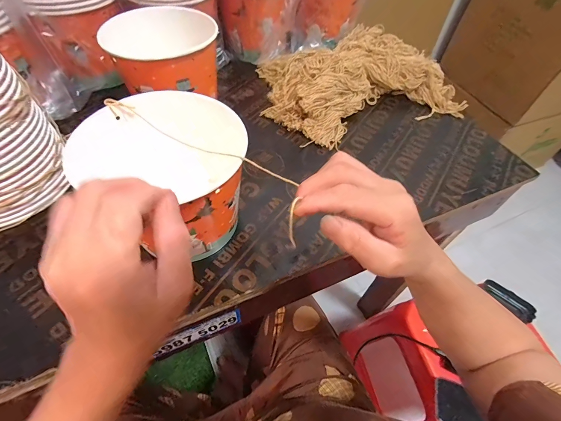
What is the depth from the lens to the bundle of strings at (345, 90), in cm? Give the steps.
Edge pixels: (260, 113), (441, 68)
Physical span parallel to the image plane: about 36.3 cm
Span in pixels = sqrt((441 - 260)^2 + (113 - 68)^2) = 187 px
Focal length: about 290 px
Distance = focal length * physical span / span in pixels = 290 * 36.3 / 187 = 56.3 cm
